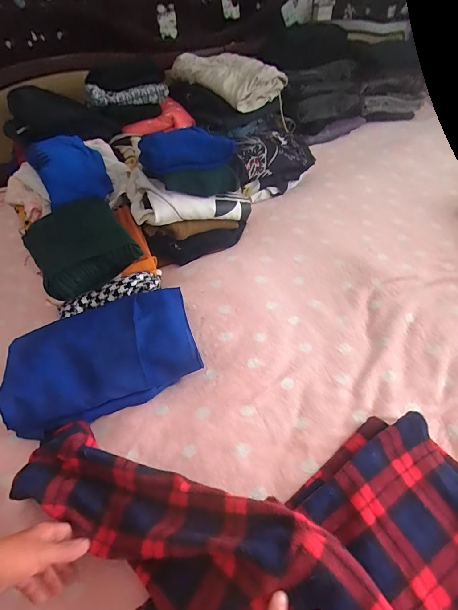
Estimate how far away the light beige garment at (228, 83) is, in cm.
104.9
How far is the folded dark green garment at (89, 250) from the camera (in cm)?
70.9
